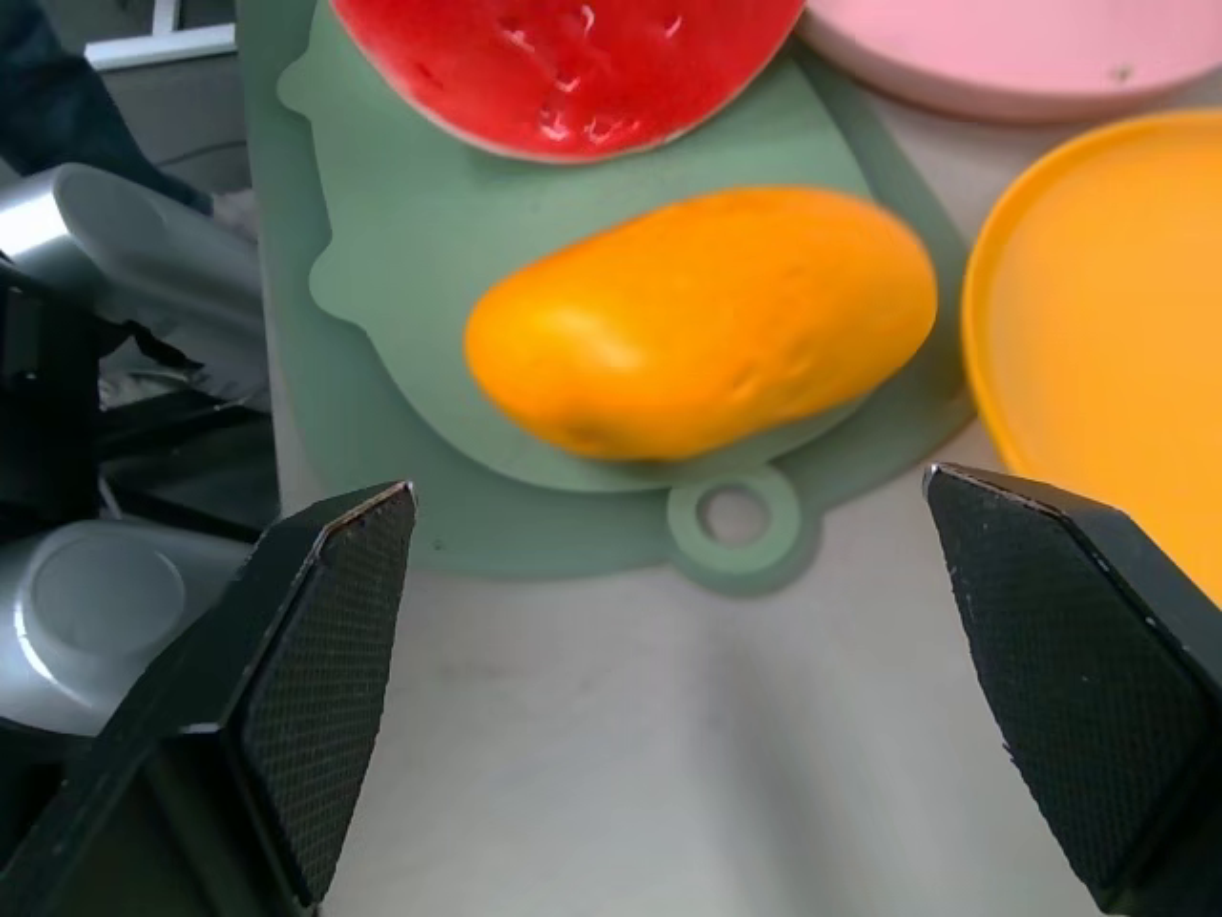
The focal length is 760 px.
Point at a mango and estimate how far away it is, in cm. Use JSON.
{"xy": [705, 321], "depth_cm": 15.6}
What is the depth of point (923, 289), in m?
0.17
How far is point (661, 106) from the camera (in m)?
0.24
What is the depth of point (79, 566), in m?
0.33
